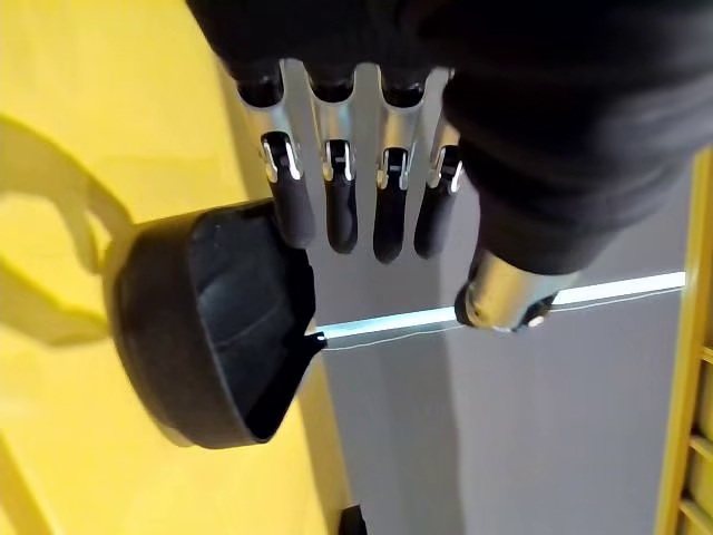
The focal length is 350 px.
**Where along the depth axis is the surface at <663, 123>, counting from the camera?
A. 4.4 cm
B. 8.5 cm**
A

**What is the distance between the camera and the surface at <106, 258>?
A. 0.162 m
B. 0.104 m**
A

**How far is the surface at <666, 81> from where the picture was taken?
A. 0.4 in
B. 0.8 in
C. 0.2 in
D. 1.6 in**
D

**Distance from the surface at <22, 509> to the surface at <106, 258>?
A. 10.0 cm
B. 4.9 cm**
A

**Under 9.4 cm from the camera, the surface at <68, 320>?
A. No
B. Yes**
A

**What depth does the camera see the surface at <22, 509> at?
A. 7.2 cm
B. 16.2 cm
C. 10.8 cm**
C

